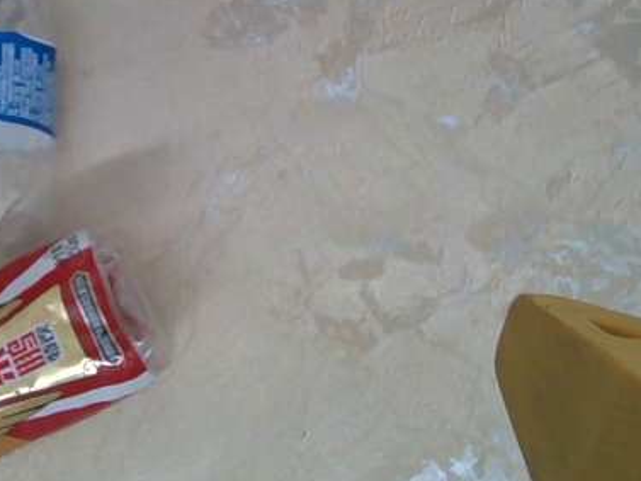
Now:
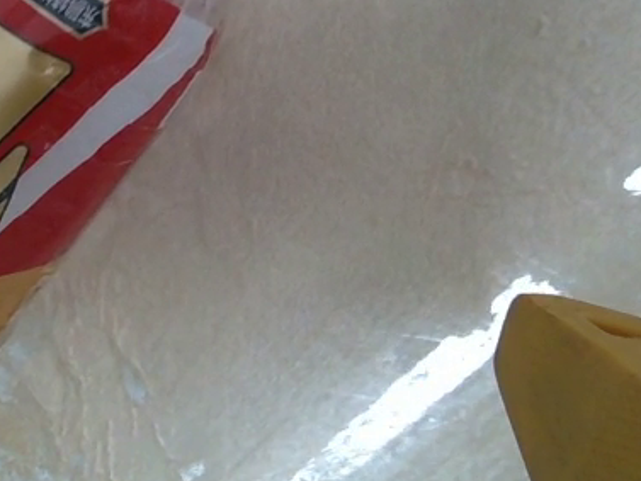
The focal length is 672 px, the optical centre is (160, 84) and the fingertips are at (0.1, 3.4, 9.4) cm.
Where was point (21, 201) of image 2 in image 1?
[43, 412]
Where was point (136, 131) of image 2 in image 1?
[102, 404]
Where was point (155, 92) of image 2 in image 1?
[119, 394]
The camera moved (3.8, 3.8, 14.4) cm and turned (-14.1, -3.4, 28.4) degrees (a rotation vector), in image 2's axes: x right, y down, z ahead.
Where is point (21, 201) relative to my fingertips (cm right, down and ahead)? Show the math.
Same point in image 1: (43, 412)
Lens distortion: small
Corrected for the turn = (43, 412) rotated by (14.1, 3.4, -28.4) degrees = (207, 236)
Disparity in x = 207 − 21 = 186 px
Pixels from centre = 207 − 160 = 47 px
Depth = (focal length × move right − pixels from centre × move ahead) ÷ disparity = (672 × 3.8 − 47 × 14.4) ÷ 186 = (2553.6 − 676.8) ÷ 186 = 1876.8 ÷ 186 = 10.1 cm
Right of the camera = (x − centre x) × depth ÷ focal length = (21 − 160) × 10.1 ÷ 672 = -2.1 cm
Down from the camera = (y − centre y) × depth ÷ focal length = (201 − 84) × 10.1 ÷ 672 = 1.8 cm
From the fingertips = (right, down, depth) − fingertips = (-2.1, 1.8, 10.1) − (0.1, 3.4, 9.4) = (-2.2, -1.6, 0.7) cm
Would the fingertips close on that exact spot? maybe
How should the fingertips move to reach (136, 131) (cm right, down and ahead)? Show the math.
Same point in image 1: (102, 404)
Lens distortion: small
Corrected for the turn = (102, 404) rotated by (14.1, 3.4, -28.4) degrees = (252, 206)
Disparity in x = 252 − 136 = 116 px
Pixels from centre = 252 − 160 = 92 px
Depth = (focal length × move right − pixels from centre × move ahead) ÷ disparity = (672 × 3.8 − 92 × 14.4) ÷ 116 = (2553.6 − 1324.8) ÷ 116 = 1228.8 ÷ 116 = 10.6 cm
Right of the camera = (x − centre x) × depth ÷ focal length = (136 − 160) × 10.6 ÷ 672 = -0.4 cm
Down from the camera = (y − centre y) × depth ÷ focal length = (131 − 84) × 10.6 ÷ 672 = 0.7 cm
From the fingertips = (right, down, depth) − fingertips = (-0.4, 0.7, 10.6) − (0.1, 3.4, 9.4) = (-0.5, -2.7, 1.2) cm
Would the fingertips close on that exact spot? no
